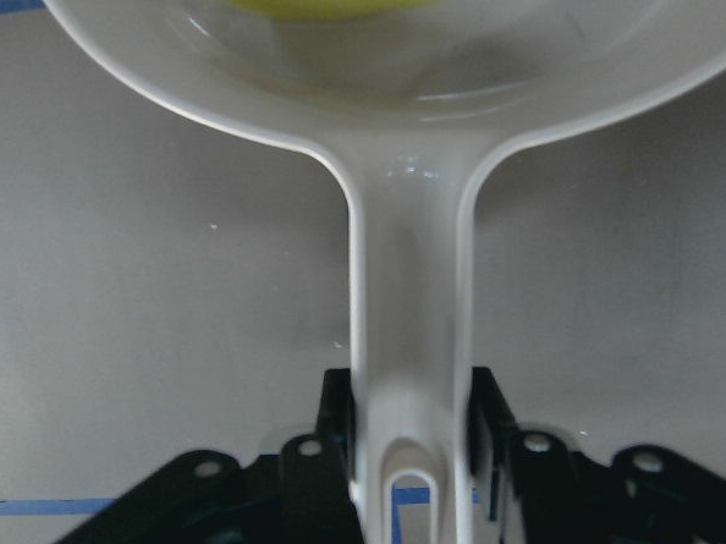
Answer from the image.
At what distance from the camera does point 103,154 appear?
About 23.6cm
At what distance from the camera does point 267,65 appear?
About 18.7cm
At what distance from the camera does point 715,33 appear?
About 14.2cm
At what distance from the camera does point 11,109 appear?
About 23.2cm
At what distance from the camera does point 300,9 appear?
About 17.9cm
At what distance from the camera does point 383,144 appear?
About 15.3cm
